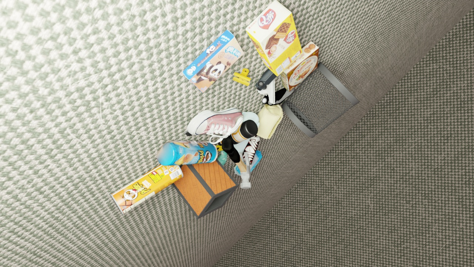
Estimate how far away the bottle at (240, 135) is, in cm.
120.2
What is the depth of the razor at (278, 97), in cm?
126.9
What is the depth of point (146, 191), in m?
1.028
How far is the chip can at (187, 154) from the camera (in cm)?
108.1
